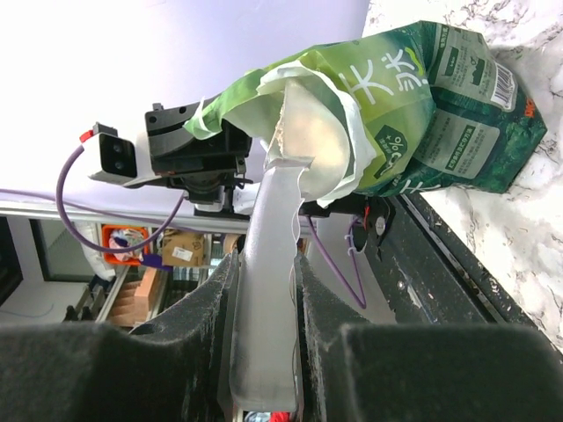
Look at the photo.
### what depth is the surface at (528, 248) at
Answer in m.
0.263

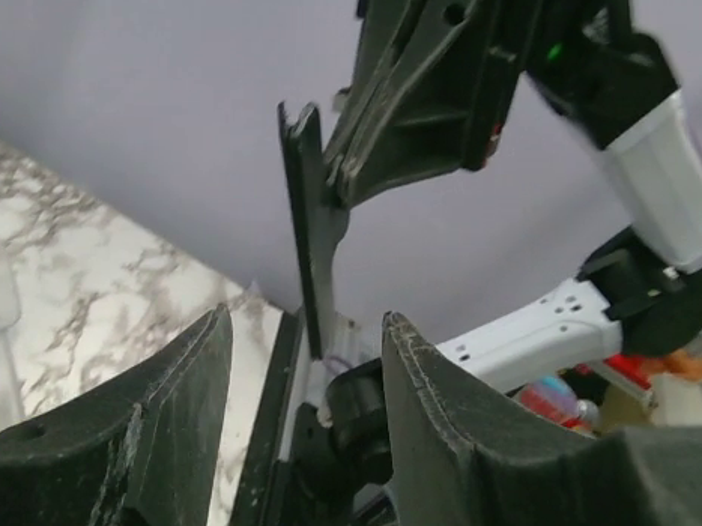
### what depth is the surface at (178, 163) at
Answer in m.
0.749

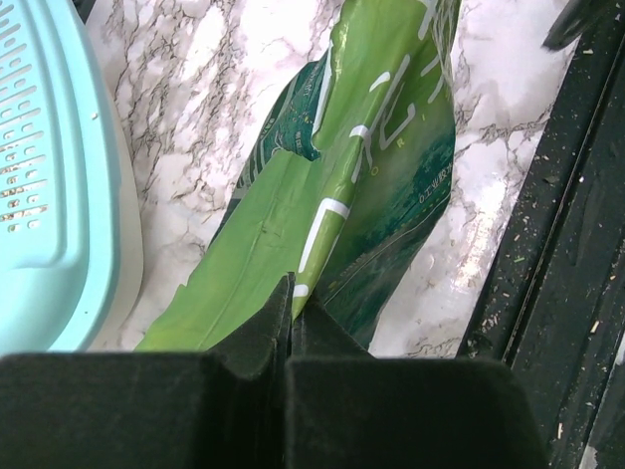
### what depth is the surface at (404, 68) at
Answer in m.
0.119

